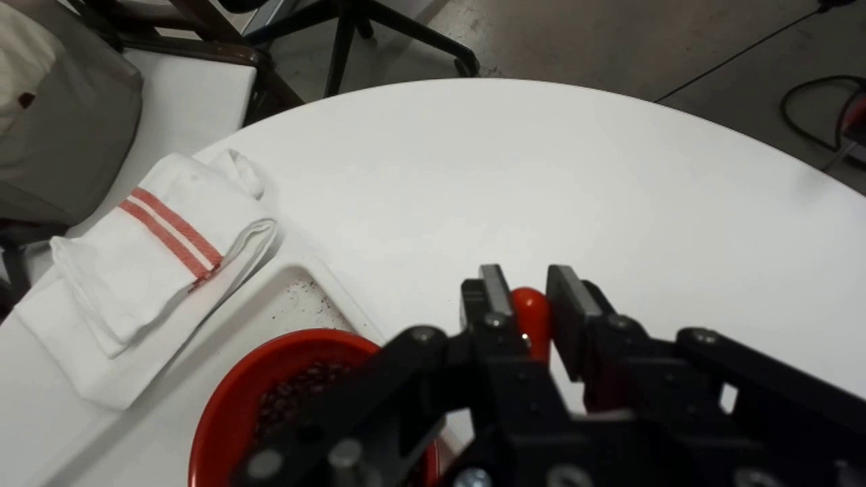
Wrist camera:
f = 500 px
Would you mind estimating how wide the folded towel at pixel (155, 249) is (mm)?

189 millimetres

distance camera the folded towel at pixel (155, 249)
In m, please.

0.391 metres

